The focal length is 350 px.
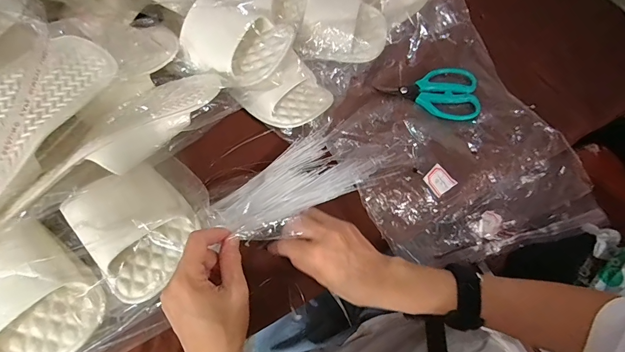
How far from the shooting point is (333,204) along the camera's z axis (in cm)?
42.2

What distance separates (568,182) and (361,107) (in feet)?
0.899

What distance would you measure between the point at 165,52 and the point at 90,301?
0.920 feet

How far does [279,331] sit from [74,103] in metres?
0.435

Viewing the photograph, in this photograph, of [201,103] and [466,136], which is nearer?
[201,103]

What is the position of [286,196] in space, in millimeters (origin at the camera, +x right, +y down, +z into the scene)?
(-29, 23, 388)

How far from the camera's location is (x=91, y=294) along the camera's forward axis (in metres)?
0.341

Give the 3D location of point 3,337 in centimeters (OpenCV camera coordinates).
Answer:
(-28.3, 14.7, 31.8)

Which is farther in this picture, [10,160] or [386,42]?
[386,42]

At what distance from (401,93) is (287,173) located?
0.205 meters

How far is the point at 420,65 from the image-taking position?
1.663ft

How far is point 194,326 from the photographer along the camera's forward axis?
0.292 meters

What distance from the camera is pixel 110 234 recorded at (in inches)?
13.43

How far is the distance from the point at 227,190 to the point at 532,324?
34.4cm

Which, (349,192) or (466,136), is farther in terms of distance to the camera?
(466,136)

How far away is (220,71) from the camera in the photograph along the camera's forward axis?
0.417 metres

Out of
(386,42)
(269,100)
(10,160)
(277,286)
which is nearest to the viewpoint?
(10,160)

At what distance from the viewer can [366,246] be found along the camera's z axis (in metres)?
0.352

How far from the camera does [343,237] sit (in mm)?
345

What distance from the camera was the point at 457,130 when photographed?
460 millimetres

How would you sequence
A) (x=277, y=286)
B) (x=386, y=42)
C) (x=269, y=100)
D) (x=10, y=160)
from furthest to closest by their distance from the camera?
(x=386, y=42), (x=269, y=100), (x=277, y=286), (x=10, y=160)

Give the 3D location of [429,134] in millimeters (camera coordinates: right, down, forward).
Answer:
(152, -54, 455)
